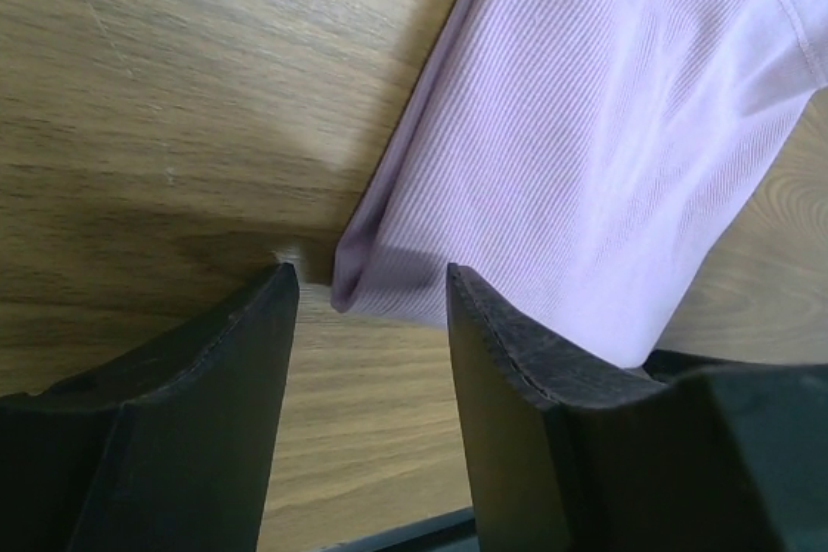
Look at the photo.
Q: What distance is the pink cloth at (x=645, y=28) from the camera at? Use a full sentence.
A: Along the camera's viewing axis, the pink cloth is 18.0 centimetres out.
